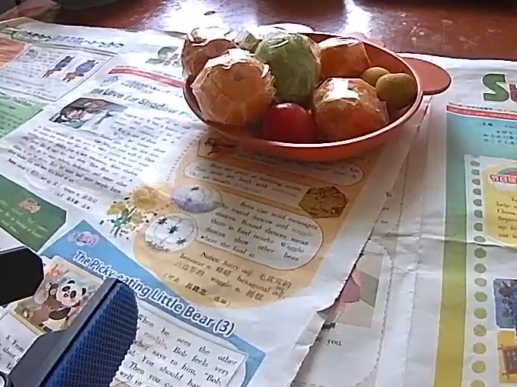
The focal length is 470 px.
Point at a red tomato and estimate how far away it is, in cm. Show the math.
Position in the image: (294, 121)
Opposite edges: (263, 122), (313, 122)
Span in the image = 313 - 263 = 50 px
True span: about 2.8 cm
Distance = focal length * true span / span in the image = 470 * 2.8 / 50 = 26.3 cm
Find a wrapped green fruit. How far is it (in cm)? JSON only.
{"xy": [287, 65], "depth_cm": 27.2}
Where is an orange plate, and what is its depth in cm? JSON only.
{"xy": [393, 131], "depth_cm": 25.2}
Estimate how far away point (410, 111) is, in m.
0.258
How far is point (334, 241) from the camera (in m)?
0.223
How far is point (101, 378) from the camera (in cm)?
8.8
